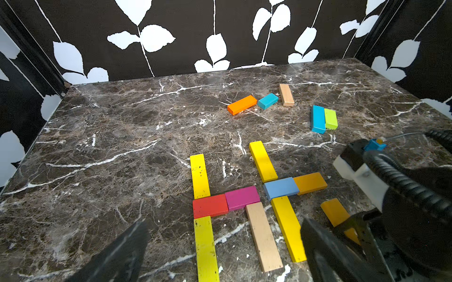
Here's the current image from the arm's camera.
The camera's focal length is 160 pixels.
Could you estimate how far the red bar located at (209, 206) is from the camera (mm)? The red bar located at (209, 206) sits about 277 mm away.
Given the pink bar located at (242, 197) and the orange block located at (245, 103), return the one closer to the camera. The pink bar is closest.
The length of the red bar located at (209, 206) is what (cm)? Estimated 5.9 cm.
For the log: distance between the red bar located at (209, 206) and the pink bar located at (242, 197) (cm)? Close to 6.1 cm.
